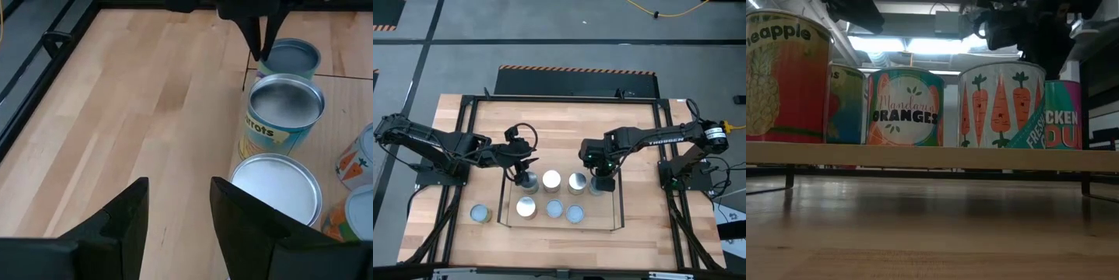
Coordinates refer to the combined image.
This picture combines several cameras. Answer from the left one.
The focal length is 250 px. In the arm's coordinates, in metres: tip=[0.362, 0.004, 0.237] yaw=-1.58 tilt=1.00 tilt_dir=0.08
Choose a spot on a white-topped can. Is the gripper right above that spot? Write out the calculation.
White-topped can: at (277, 187)
Going straight down, the gripper lands at: (190, 278)
Error right in the picture ≈ 0.077 m
Error up in the picture ≈ 0.042 m
Picture right, in the arm's axes = (cos(yaw), sin(yaw)) = (cos(-1.58), sin(-1.58)) = (-0.009, -1.000)
Picture up, in the arm's axes = (-sin(yaw), cos(yaw)) = (1.000, -0.009)
Move = error right * picture right + error up * picture up = 0.077 * (-0.009, -1.000) + 0.042 * (1.000, -0.009) = (0.041, -0.077) m
Goal = tip + move = (0.362, 0.004) + (0.041, -0.077) = (0.403, -0.073) m
Length of the move = sqrt(0.041^2 + (-0.077)^2) = 0.087 m
Lined up (within 0.02 m)? 0.087 >= 0.02, so no
